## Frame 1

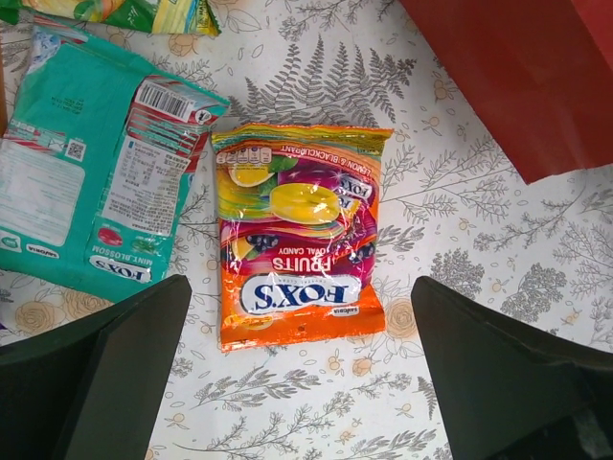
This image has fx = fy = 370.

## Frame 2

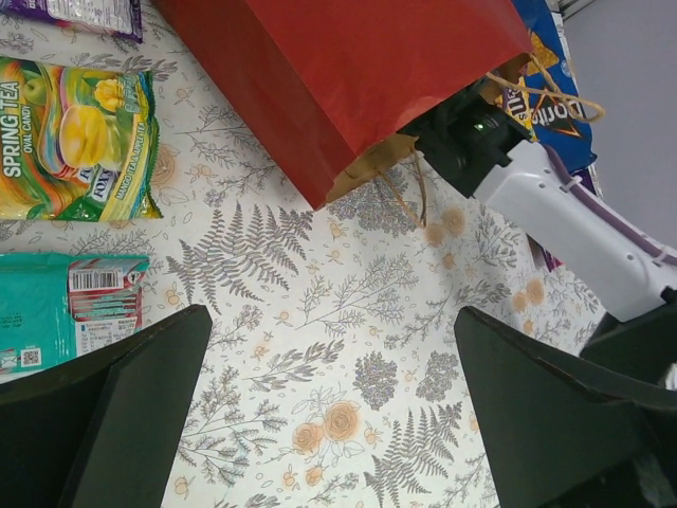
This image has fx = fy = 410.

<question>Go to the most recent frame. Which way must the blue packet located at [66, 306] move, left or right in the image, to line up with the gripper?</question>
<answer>Right</answer>
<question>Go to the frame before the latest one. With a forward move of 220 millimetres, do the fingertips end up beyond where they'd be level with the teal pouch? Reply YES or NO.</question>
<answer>YES</answer>
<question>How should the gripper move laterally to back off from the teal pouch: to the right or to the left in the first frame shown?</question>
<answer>Right</answer>
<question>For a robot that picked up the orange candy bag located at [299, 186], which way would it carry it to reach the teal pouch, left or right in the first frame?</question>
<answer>Left</answer>
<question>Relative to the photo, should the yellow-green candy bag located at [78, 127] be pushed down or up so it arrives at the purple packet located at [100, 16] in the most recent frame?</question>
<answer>Up</answer>
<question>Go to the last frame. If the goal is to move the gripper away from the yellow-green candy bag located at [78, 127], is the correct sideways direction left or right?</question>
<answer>Right</answer>
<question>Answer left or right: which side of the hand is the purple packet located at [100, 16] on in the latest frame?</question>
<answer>Left</answer>
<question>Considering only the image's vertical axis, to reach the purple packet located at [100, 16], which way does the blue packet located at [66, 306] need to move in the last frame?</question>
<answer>Up</answer>
